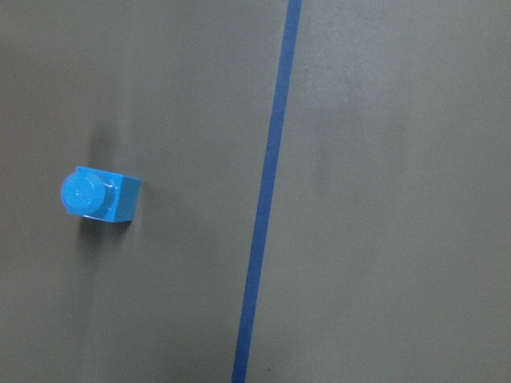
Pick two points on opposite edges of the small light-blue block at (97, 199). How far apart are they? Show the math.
True size ~ 3.1 cm
Endpoints: (94, 219), (103, 171)
Size in pixels = sqrt((103 - 94)**2 + (219 - 171)**2) = 49 px
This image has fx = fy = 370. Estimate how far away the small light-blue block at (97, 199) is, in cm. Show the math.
Distance from the camera = focal length * true size / size in pixels = 370 * 3.1 / 49 = 23.4 cm
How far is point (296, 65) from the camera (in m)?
0.279
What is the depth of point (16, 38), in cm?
28.2
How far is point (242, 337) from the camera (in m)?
0.270
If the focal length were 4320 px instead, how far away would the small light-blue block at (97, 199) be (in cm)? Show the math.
Distance from the camera = focal length * true size / size in pixels = 4320 * 3.1 / 49 = 273.3 cm
